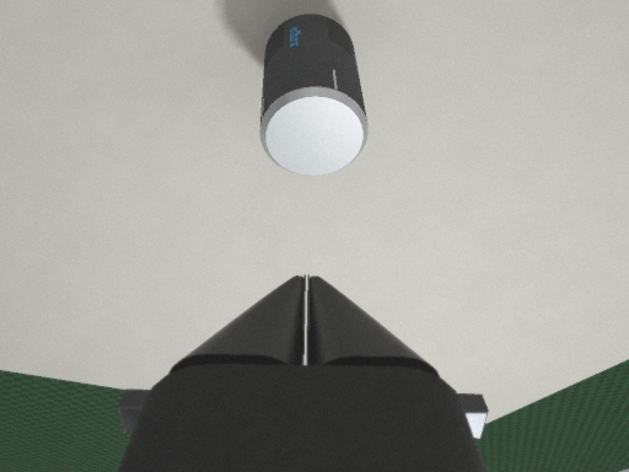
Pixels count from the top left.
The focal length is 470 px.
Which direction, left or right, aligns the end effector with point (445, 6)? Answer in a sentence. I'm going with right.
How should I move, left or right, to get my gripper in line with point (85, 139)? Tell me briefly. Left, no doubt.
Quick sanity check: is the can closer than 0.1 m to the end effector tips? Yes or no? no
